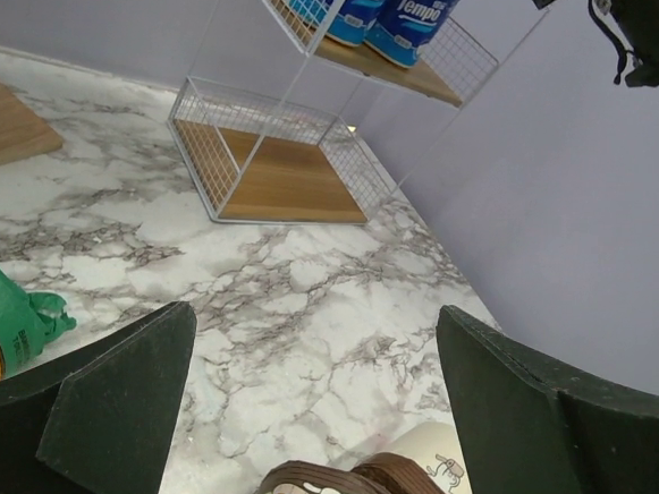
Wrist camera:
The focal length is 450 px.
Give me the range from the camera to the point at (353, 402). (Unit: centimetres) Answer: 50.3 cm
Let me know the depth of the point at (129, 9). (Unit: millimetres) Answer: 613 mm
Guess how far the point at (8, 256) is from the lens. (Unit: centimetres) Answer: 39.1 cm
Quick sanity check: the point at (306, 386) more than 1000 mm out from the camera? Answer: no
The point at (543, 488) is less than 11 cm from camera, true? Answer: yes
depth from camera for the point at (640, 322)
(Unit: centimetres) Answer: 68.7 cm
